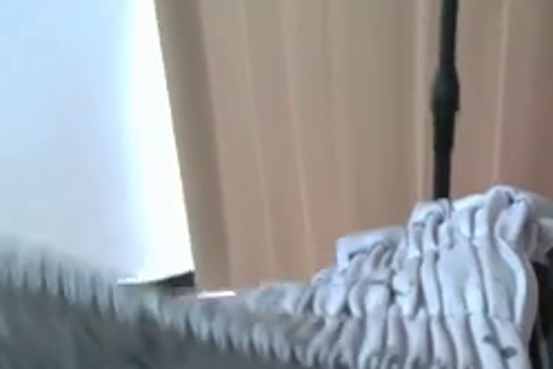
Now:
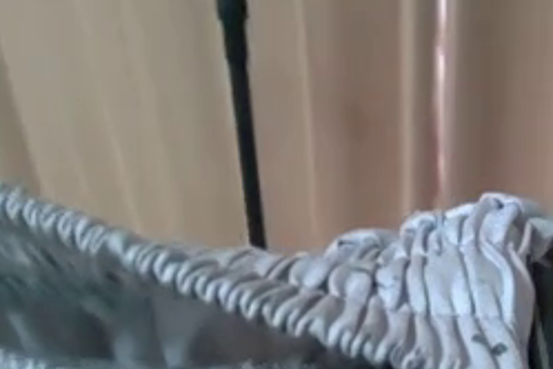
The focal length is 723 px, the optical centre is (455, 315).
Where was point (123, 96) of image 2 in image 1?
[320, 173]
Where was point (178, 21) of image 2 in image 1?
[381, 110]
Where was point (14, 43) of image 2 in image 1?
[230, 121]
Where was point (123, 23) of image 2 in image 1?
[330, 109]
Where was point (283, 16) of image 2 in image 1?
[483, 114]
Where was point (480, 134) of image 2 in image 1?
out of view
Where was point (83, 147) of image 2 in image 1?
[276, 215]
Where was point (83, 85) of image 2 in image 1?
[285, 161]
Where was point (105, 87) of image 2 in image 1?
[305, 164]
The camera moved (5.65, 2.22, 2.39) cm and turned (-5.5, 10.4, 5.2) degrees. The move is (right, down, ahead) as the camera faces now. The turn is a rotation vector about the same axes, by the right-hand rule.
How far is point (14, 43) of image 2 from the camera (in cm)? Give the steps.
Match in image 1: (230, 121)
Lens distortion: too large to triangulate
Depth by eye ≈ 143.5 cm
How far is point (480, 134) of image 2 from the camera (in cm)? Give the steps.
Match in image 1: out of view, so can't triangulate
Depth by eye ≈ 87.4 cm
